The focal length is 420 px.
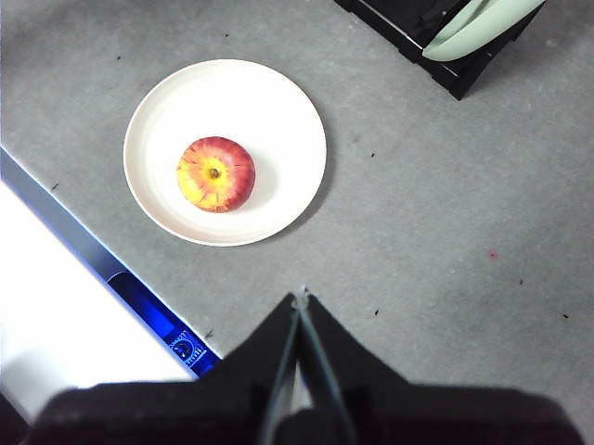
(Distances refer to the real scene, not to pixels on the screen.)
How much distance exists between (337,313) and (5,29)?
48.6cm

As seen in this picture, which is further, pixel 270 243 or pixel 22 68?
pixel 22 68

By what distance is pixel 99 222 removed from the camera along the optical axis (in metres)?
0.419

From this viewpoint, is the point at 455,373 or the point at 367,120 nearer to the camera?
the point at 455,373

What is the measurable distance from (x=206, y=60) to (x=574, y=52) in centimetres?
42.0

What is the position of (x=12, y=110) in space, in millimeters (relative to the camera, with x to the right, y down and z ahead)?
(-311, -118, 446)

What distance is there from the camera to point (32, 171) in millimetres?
430

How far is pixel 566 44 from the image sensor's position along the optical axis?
19.04 inches

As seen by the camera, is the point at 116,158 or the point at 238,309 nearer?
the point at 238,309

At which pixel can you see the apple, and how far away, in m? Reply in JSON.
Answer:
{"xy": [215, 173], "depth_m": 0.374}

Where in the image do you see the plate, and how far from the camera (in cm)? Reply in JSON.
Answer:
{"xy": [278, 140], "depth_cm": 44.3}

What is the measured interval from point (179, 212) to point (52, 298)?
0.142m

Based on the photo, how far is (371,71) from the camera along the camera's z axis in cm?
47.0

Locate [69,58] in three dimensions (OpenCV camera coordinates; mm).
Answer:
(-259, -179, 463)

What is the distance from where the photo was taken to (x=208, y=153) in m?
0.372

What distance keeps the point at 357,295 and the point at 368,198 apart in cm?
10.0

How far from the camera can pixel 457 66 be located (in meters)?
0.437

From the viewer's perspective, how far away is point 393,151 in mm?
448

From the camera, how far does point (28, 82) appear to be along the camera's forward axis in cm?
45.4
